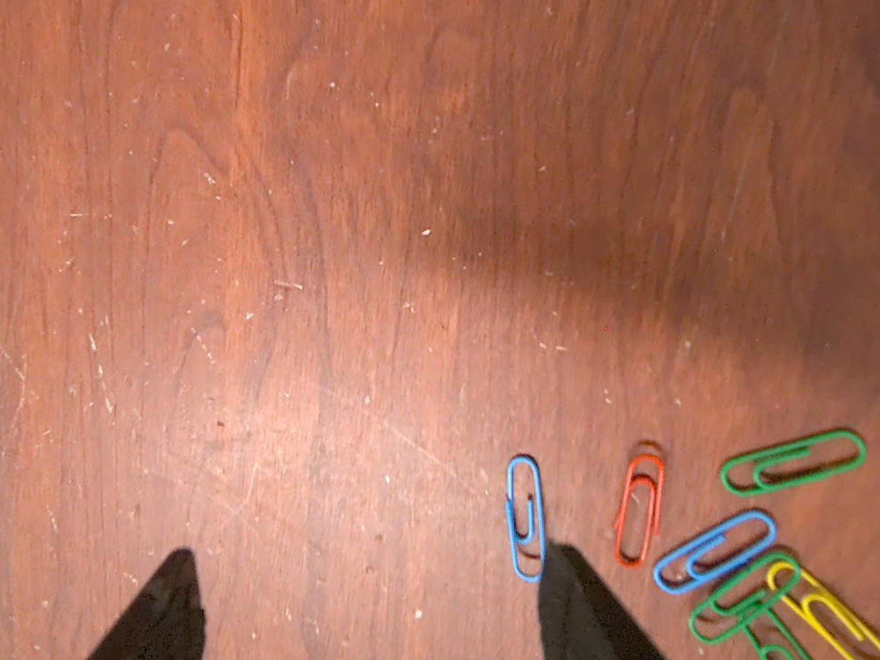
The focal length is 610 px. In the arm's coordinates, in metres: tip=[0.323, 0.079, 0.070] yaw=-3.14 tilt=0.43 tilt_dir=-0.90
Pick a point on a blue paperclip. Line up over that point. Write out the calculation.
Blue paperclip: pixel (709, 539)
Going straight down, the gripper lands at: (447, 420)
Gap right in the image ≈ 0.062 m
Gap up in the image ≈ -0.018 m
Image right, in the arm's axes = (cos(yaw), sin(yaw)) = (cos(-3.14), sin(-3.14)) = (-1.000, -0.002)
Image up, in the arm's axes = (-sin(yaw), cos(yaw)) = (0.002, -1.000)
Move = gap right * image right + gap up * image up = 0.062 * (-1.000, -0.002) + (-0.018) * (0.002, -1.000) = (-0.062, 0.018) m
Goal = tip + move = (0.323, 0.079) + (-0.062, 0.018) = (0.261, 0.097) m
Length of the move = sqrt((-0.062)^2 + 0.018^2) = 0.065 m
Already lined up (within 0.02 m)? 0.065 >= 0.02, so no
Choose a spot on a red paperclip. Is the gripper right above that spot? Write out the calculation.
Red paperclip: pixel (637, 480)
Going straight down, the gripper lands at: (447, 420)
Gap right in the image ≈ 0.045 m
Gap up in the image ≈ -0.007 m
Image right, in the arm's axes = (cos(yaw), sin(yaw)) = (cos(-3.14), sin(-3.14)) = (-1.000, -0.002)
Image up, in the arm's axes = (-sin(yaw), cos(yaw)) = (0.002, -1.000)
Move = gap right * image right + gap up * image up = 0.045 * (-1.000, -0.002) + (-0.007) * (0.002, -1.000) = (-0.045, 0.007) m
Goal = tip + move = (0.323, 0.079) + (-0.045, 0.007) = (0.278, 0.086) m
Length of the move = sqrt((-0.045)^2 + 0.007^2) = 0.046 m
Lined up (within 0.02 m)? 0.046 >= 0.02, so no
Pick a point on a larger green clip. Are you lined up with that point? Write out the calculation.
Larger green clip: pixel (769, 458)
Going straight down, the gripper lands at: (447, 420)
Gap right in the image ≈ 0.072 m
Gap up in the image ≈ 0.002 m
Image right, in the arm's axes = (cos(yaw), sin(yaw)) = (cos(-3.14), sin(-3.14)) = (-1.000, -0.002)
Image up, in the arm's axes = (-sin(yaw), cos(yaw)) = (0.002, -1.000)
Move = gap right * image right + gap up * image up = 0.072 * (-1.000, -0.002) + 0.002 * (0.002, -1.000) = (-0.072, -0.002) m
Goal = tip + move = (0.323, 0.079) + (-0.072, -0.002) = (0.251, 0.077) m
Length of the move = sqrt((-0.072)^2 + (-0.002)^2) = 0.072 m
Lined up (within 0.02 m)? 0.072 >= 0.02, so no
